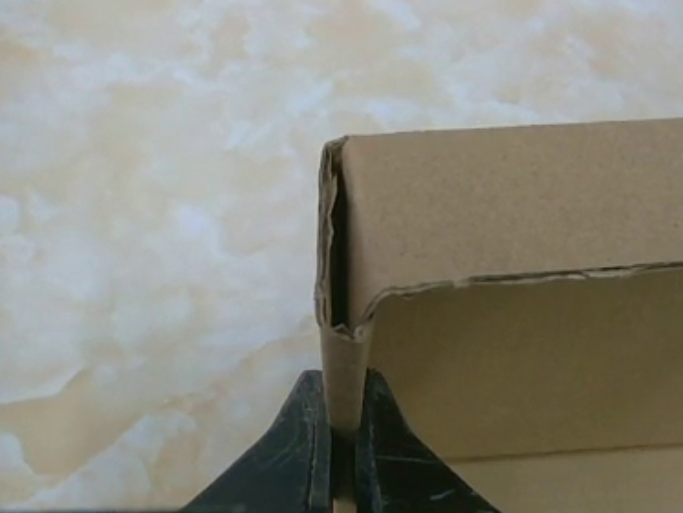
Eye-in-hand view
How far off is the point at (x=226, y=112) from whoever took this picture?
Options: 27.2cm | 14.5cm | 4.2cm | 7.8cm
27.2cm

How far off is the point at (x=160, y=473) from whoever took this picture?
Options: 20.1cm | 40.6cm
20.1cm

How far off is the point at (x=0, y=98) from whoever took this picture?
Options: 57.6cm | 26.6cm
26.6cm

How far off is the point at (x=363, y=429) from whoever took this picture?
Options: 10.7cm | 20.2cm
10.7cm

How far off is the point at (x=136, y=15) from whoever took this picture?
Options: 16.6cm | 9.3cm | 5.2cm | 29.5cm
29.5cm

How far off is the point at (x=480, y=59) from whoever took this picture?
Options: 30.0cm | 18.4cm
30.0cm

